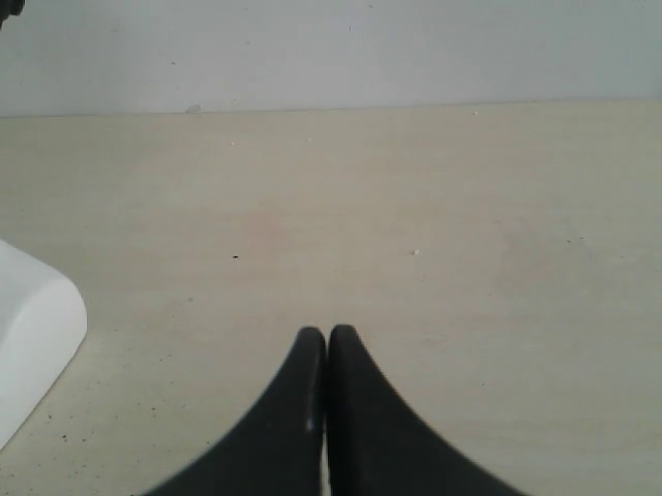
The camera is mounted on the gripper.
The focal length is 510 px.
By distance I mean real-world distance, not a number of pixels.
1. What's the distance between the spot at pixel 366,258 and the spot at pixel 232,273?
0.109 meters
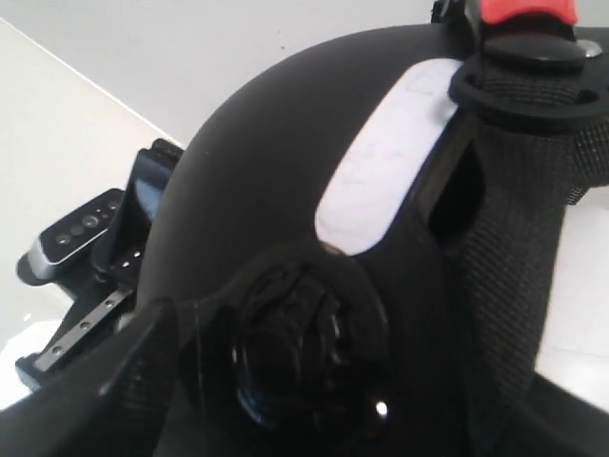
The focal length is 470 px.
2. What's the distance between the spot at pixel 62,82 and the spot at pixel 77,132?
0.091 meters
